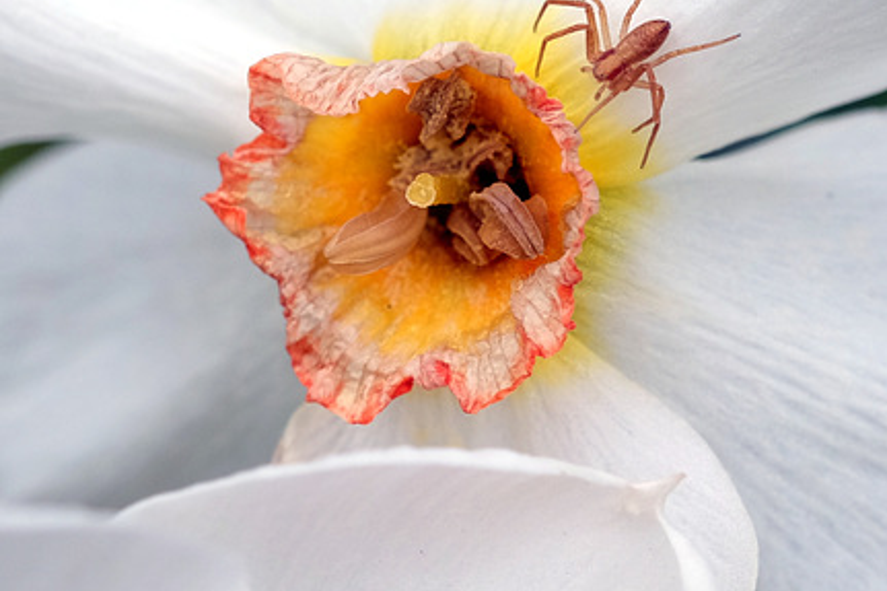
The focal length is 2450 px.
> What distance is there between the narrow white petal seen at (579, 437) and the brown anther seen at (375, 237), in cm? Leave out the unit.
1.0
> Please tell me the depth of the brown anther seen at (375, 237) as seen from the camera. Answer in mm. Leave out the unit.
86
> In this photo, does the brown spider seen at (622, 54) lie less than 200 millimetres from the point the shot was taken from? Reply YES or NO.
YES.
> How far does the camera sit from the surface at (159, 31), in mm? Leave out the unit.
89
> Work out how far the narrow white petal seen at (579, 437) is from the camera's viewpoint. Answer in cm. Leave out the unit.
8.5
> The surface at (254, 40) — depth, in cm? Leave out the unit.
9.1
